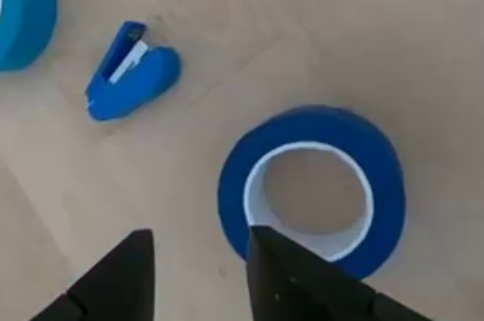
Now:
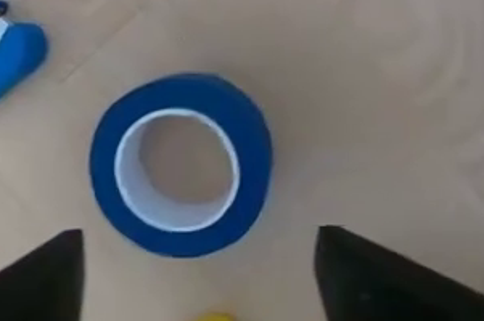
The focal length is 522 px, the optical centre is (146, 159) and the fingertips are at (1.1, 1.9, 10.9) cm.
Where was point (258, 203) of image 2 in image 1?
[392, 240]
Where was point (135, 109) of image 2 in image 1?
[271, 139]
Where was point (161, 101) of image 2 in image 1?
[298, 134]
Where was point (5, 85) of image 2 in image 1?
[136, 104]
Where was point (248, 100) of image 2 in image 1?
[384, 137]
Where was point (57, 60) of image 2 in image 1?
[188, 83]
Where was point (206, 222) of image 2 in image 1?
[336, 255]
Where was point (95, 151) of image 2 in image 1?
[225, 177]
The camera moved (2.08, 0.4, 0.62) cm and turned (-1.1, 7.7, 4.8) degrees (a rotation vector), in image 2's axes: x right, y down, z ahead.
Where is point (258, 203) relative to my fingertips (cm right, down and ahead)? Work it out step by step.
Same point in image 1: (392, 240)
Lens distortion: small
Corrected for the turn = (392, 240) rotated by (1.1, -7.7, -4.8) degrees = (316, 209)
Parallax in x = 316 - 258 = 58 px
Pixels from centre = 316 - 146 = 170 px
Depth = (focal length * move right - pixels from centre * move ahead) / parallax = (522 * 2.08 - 170 * 0.62) / 58 = (1085.76 - 105.4) / 58 = 980.36 / 58 = 16.9 cm
Right of the camera = (x - centre x) * depth / focal length = (258 - 146) * 16.9 / 522 = 3.6 cm
Down from the camera = (y - centre y) * depth / focal length = (203 - 159) * 16.9 / 522 = 1.4 cm
Offset = (right, down, depth) - fingertips = (3.6, 1.4, 16.9) - (1.1, 1.9, 10.9) = (2.5, -0.5, 6.0) cm
Between the fingers? no
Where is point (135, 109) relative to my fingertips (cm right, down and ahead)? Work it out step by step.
Same point in image 1: (271, 139)
Lens distortion: small
Corrected for the turn = (271, 139) rotated by (1.1, -7.7, -4.8) degrees = (196, 122)
Parallax in x = 196 - 135 = 61 px
Pixels from centre = 196 - 146 = 50 px
Depth = (focal length * move right - pixels from centre * move ahead) / parallax = (522 * 2.08 - 50 * 0.62) / 61 = (1085.76 - 31) / 61 = 1054.76 / 61 = 17.3 cm
Right of the camera = (x - centre x) * depth / focal length = (135 - 146) * 17.3 / 522 = -0.4 cm
Down from the camera = (y - centre y) * depth / focal length = (109 - 159) * 17.3 / 522 = -1.7 cm
Offset = (right, down, depth) - fingertips = (-0.4, -1.7, 17.3) - (1.1, 1.9, 10.9) = (-1.5, -3.6, 6.4) cm
Between the fingers? no
